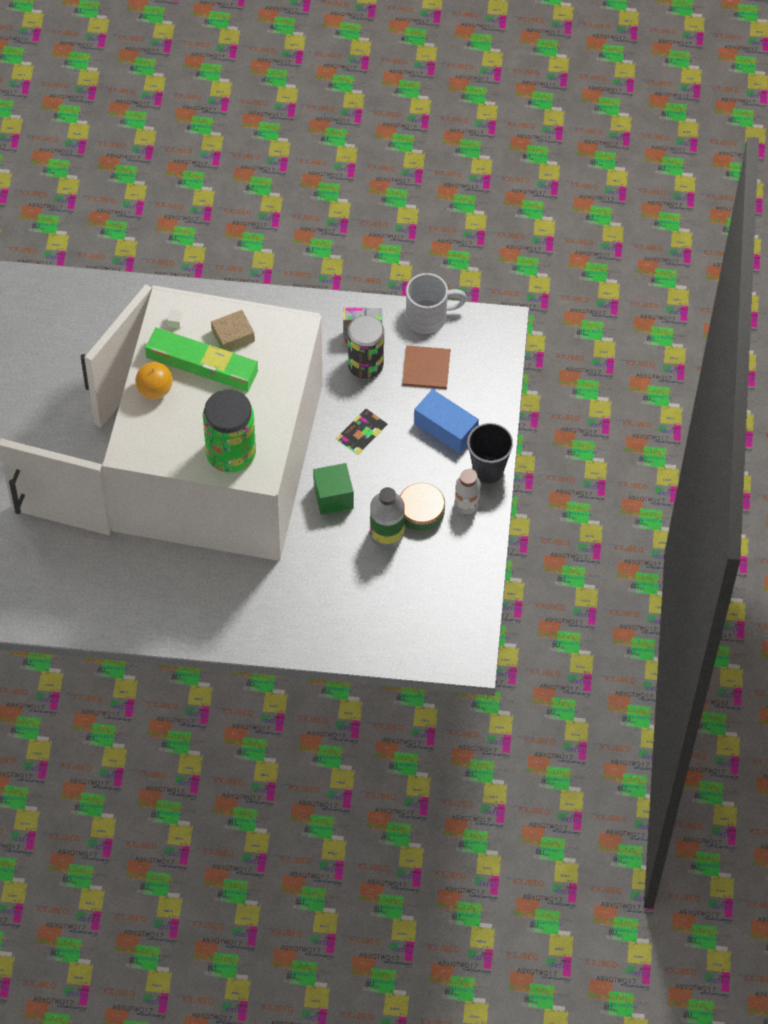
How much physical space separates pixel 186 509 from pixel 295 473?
220 millimetres

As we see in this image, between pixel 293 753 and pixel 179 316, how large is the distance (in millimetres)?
1218

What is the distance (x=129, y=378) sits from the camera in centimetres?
497.8

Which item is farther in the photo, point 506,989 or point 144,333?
point 506,989

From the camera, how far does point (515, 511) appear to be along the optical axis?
20.232 ft

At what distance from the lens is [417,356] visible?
527.0cm

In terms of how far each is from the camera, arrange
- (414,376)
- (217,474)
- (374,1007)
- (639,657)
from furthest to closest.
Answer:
(639,657), (374,1007), (414,376), (217,474)

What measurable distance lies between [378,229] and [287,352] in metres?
1.568

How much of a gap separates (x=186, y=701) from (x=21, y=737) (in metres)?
0.347

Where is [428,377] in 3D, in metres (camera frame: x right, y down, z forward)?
(0.082, -0.247, 5.248)

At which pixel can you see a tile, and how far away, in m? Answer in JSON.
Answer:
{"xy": [426, 367], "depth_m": 5.258}

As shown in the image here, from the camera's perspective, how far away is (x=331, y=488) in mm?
5070

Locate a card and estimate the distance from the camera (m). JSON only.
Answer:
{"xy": [361, 431], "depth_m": 5.199}

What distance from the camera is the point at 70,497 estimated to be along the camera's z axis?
5002mm

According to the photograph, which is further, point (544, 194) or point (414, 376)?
point (544, 194)

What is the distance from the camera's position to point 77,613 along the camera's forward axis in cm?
501.2

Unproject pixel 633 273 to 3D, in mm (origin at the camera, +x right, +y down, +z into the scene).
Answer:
(564, -539, 6472)

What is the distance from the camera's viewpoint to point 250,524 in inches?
195.70

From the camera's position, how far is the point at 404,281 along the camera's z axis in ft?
21.178
